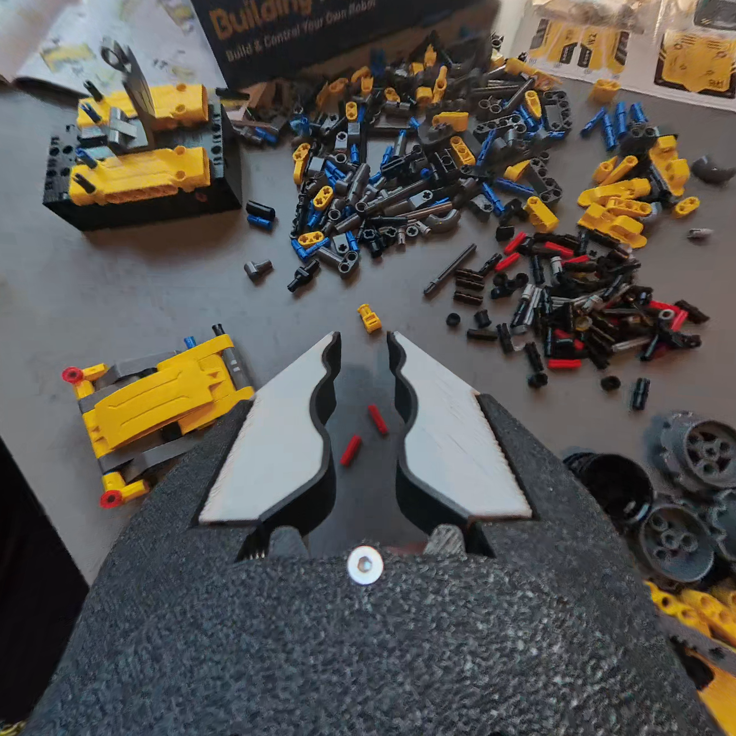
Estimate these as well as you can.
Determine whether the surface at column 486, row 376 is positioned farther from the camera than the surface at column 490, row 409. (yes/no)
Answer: yes
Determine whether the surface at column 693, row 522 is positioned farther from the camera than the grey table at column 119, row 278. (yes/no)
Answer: no
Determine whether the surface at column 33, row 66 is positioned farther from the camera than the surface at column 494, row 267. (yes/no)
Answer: yes
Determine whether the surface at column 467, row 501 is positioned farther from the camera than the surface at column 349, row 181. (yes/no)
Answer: no
